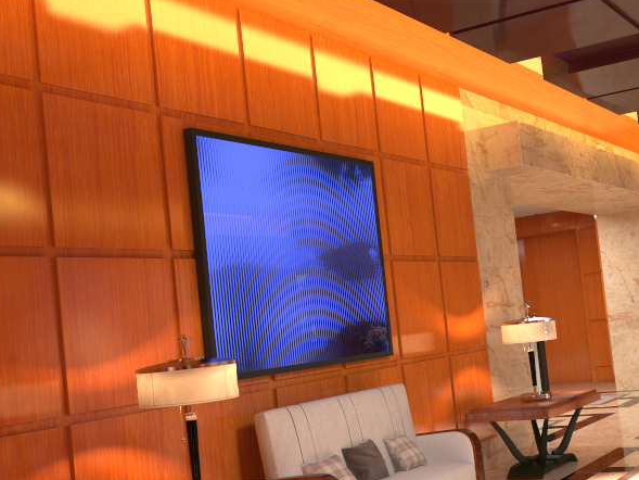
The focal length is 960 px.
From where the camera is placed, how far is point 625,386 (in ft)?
47.4

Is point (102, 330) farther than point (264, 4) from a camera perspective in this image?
No

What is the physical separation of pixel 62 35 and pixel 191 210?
117 centimetres

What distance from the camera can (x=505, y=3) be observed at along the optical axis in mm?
6012

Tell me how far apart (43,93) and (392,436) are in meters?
3.13

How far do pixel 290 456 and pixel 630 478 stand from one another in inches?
120

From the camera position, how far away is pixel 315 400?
6.27 meters

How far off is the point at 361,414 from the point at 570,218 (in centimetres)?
1108

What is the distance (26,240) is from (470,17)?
3.20 m

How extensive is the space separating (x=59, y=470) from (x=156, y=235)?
1.36m

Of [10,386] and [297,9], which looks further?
[297,9]

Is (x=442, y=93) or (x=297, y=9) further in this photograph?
(x=442, y=93)

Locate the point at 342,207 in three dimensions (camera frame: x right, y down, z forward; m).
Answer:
(0.16, -0.22, 6.76)

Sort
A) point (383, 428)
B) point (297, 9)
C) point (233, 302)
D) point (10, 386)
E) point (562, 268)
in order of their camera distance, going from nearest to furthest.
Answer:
1. point (10, 386)
2. point (233, 302)
3. point (383, 428)
4. point (297, 9)
5. point (562, 268)

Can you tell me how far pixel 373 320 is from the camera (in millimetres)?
6905

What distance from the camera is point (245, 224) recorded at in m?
5.85

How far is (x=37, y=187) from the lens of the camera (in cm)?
468

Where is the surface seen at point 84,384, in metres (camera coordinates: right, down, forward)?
(-1.13, 0.70, 4.74)

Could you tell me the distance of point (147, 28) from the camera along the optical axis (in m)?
5.49

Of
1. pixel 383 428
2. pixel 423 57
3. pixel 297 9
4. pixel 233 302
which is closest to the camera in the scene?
pixel 233 302

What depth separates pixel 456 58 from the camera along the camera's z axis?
29.1 ft

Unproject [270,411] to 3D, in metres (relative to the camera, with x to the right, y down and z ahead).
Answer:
(-0.28, 0.98, 5.52)

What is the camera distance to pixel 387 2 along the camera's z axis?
5.83m
